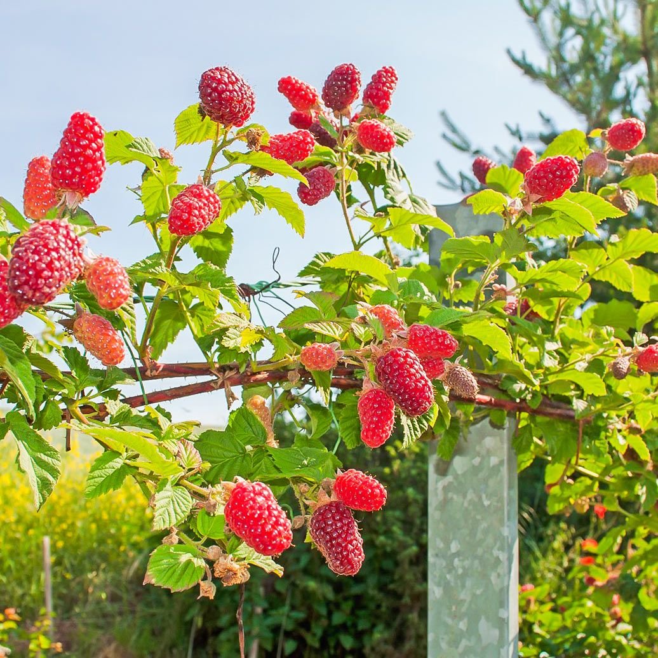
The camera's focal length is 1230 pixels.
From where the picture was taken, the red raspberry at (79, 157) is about 52.5 cm away.
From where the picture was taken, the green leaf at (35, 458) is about 56.6 cm away.
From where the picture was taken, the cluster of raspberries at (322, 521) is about 57.7 cm away.
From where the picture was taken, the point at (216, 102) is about 59.6 cm away.
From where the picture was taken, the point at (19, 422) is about 57.4 cm away.
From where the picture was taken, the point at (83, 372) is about 60.8 cm away.
